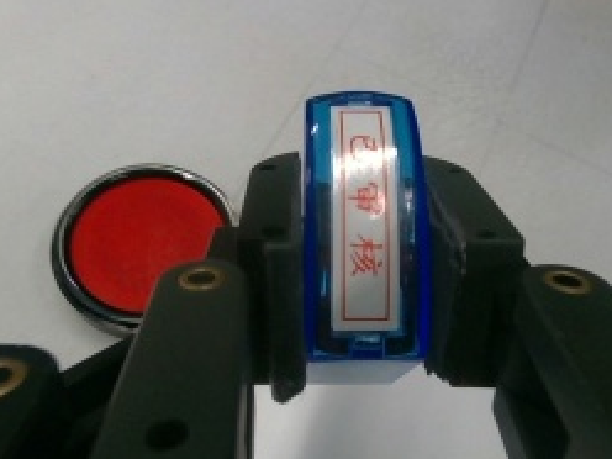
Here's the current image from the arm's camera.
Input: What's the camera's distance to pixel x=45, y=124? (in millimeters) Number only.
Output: 233
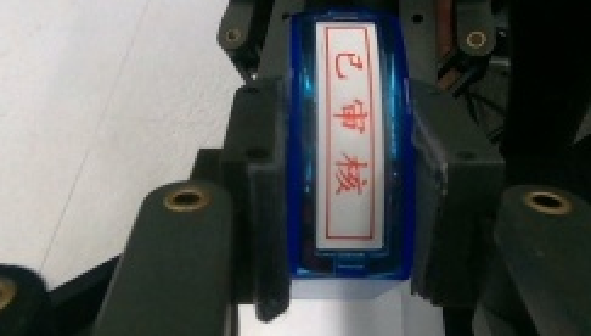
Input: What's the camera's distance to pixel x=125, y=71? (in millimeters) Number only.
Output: 354
